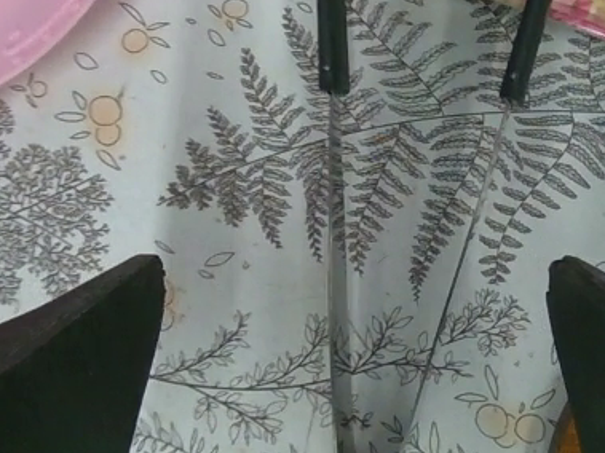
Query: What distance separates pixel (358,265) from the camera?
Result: 20.2 centimeters
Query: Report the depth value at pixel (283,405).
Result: 20.5 centimeters
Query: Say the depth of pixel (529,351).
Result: 19.1 centimeters
